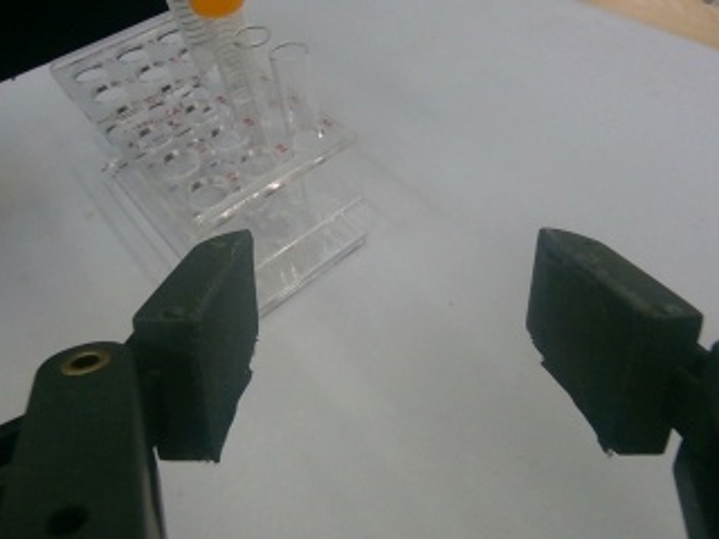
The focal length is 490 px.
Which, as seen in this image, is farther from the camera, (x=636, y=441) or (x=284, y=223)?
(x=284, y=223)

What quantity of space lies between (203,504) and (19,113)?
0.321 m

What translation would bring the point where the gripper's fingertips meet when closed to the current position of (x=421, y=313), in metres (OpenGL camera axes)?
(0.021, -0.014, -0.121)

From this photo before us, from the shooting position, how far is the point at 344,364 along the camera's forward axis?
0.724ft

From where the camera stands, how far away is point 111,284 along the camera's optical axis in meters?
0.256

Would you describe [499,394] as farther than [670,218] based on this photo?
No

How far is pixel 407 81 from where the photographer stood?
1.118ft

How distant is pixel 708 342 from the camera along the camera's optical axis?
214 millimetres

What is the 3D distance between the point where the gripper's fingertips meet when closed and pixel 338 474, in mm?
111

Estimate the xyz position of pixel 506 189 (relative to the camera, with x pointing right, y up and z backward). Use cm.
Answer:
(8.3, 4.5, -27.5)

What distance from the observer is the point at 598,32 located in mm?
361

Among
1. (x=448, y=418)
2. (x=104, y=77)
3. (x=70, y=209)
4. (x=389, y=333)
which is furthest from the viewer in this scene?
(x=70, y=209)

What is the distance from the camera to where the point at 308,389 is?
215mm

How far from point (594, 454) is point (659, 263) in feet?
0.349

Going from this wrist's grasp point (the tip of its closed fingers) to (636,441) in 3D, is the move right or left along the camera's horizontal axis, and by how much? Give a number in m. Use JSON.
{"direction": "right", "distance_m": 0.035}

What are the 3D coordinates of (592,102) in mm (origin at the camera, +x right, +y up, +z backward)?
(151, 109, -315)

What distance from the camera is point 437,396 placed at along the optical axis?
209 mm

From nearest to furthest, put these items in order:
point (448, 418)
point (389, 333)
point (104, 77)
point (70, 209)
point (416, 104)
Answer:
1. point (448, 418)
2. point (389, 333)
3. point (104, 77)
4. point (70, 209)
5. point (416, 104)

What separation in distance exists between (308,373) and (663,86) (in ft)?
0.971

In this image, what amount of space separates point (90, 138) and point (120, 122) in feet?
0.407

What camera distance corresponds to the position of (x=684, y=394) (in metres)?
0.071

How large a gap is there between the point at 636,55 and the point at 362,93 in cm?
19.5

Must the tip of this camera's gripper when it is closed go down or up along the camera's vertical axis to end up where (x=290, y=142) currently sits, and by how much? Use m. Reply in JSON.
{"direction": "up", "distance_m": 0.060}

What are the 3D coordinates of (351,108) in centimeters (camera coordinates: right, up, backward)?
(-0.5, 10.8, -32.7)

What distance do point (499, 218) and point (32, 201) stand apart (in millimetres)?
279

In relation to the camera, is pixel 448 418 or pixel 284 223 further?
pixel 284 223

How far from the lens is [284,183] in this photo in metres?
0.195
